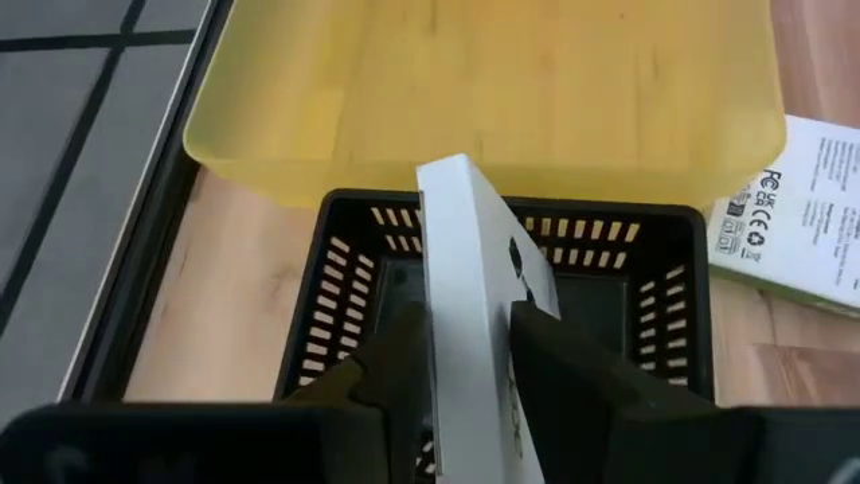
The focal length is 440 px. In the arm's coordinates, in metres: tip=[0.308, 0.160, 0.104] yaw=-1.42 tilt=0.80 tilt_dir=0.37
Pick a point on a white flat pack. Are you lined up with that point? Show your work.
White flat pack: pixel (464, 257)
Spot straight below the gripper: (473, 322)
Offset right in the image ≈ 0.001 m
Offset up in the image ≈ 0.011 m
Image right, in the arm's axes = (cos(yaw), sin(yaw)) = (cos(-1.42), sin(-1.42)) = (0.150, -0.989)
Image up, in the arm's axes = (-sin(yaw), cos(yaw)) = (0.989, 0.150)
Move = offset right × image right + offset up × image up = 0.001 × (0.150, -0.989) + 0.011 × (0.989, 0.150) = (0.011, 0.001) m
Target = tip + move = (0.308, 0.160) + (0.011, 0.001) = (0.319, 0.161) m
Distance to move = √(0.011² + 0.001²) = 0.011 m
Lined up (within 0.02 m)? 0.011 < 0.02, so yes
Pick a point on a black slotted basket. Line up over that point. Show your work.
Black slotted basket: pixel (336, 289)
Spot straight below the gripper: (473, 322)
Offset right in the image ≈ -0.073 m
Offset up in the image ≈ 0.038 m
Image right, in the arm's axes = (cos(yaw), sin(yaw)) = (cos(-1.42), sin(-1.42)) = (0.150, -0.989)
Image up, in the arm's axes = (-sin(yaw), cos(yaw)) = (0.989, 0.150)
Move = offset right × image right + offset up × image up = -0.073 × (0.150, -0.989) + 0.038 × (0.989, 0.150) = (0.027, 0.078) m
Target = tip + move = (0.308, 0.160) + (0.027, 0.078) = (0.335, 0.238) m
Distance to move = √(0.027² + 0.078²) = 0.083 m
Lined up before the move (within 0.02 m)? 0.083 ≥ 0.02, so no
